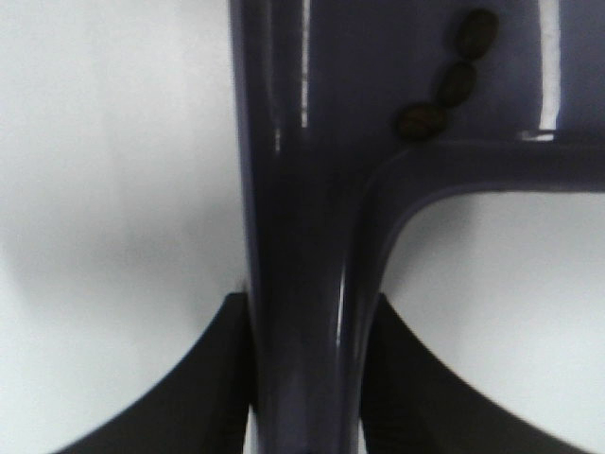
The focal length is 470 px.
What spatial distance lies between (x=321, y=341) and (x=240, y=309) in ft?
0.11

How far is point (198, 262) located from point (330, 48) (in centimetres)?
6.3

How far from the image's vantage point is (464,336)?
13.7cm

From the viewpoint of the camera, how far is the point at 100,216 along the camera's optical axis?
0.12 metres

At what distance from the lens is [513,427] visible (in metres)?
0.07

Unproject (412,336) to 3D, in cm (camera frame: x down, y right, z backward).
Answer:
(2.6, 2.3, -9.5)

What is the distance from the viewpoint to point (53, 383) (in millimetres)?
139

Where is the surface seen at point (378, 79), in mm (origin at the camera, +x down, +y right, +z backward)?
(-31, 19, -113)

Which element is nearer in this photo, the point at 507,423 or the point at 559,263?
the point at 507,423

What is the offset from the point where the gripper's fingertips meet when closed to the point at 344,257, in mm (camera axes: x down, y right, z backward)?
(-18, 12, -6)

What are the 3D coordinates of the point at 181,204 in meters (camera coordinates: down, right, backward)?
(0.000, -0.030, -0.116)

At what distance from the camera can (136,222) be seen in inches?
4.66

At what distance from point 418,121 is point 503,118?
0.85 inches

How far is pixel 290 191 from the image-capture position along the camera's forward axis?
0.398ft

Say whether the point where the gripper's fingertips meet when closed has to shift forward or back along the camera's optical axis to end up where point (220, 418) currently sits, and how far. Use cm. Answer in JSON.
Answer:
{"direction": "back", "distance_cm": 4.9}

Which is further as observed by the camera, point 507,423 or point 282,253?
point 282,253

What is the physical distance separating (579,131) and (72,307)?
0.14 m

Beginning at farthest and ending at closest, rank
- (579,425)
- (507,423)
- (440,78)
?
(579,425) → (440,78) → (507,423)

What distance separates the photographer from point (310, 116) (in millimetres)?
116

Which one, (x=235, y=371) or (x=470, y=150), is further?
(x=470, y=150)

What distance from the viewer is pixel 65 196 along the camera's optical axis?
0.377 ft

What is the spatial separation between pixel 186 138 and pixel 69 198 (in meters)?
0.03

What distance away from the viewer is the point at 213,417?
0.227ft

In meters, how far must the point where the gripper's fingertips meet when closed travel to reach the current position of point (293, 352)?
0.01

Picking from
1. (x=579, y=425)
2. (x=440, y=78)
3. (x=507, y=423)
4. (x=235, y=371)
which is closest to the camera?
(x=507, y=423)

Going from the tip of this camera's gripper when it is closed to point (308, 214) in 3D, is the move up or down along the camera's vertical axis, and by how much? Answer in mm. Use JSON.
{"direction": "up", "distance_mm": 30}

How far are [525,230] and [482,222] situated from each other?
0.038 ft
